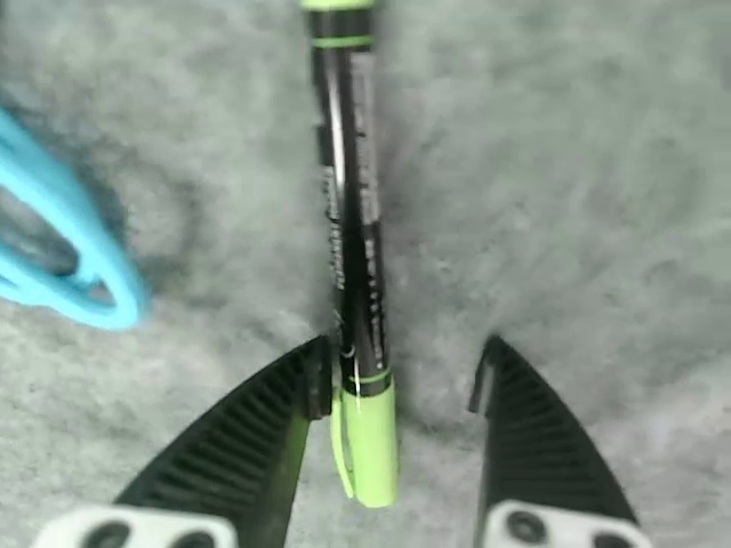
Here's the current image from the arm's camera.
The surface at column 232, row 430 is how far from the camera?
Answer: 9.4 cm
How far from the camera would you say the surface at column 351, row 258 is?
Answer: 9.6 cm
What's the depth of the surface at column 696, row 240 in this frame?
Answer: 10.0 cm
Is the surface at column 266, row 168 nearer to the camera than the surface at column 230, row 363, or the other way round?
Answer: The surface at column 266, row 168
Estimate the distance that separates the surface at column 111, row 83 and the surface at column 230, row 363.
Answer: 6.4 cm
